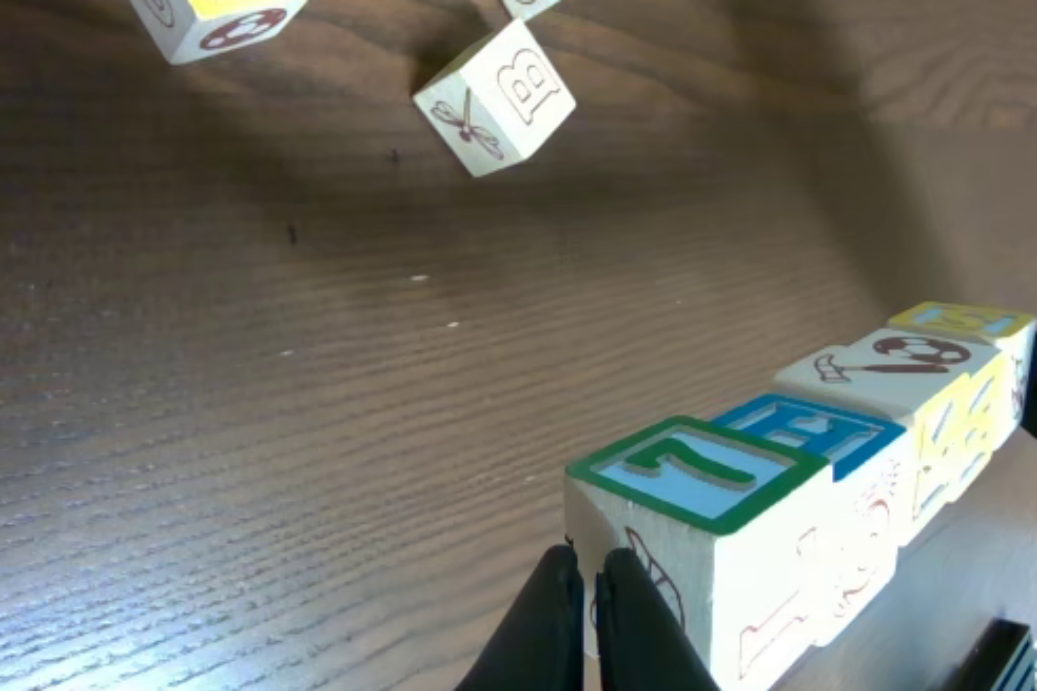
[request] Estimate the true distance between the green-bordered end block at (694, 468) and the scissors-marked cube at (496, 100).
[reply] 5.0 inches.
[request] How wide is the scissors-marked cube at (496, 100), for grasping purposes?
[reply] 1.5 inches.
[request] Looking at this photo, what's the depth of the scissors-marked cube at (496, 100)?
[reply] 7.4 inches.
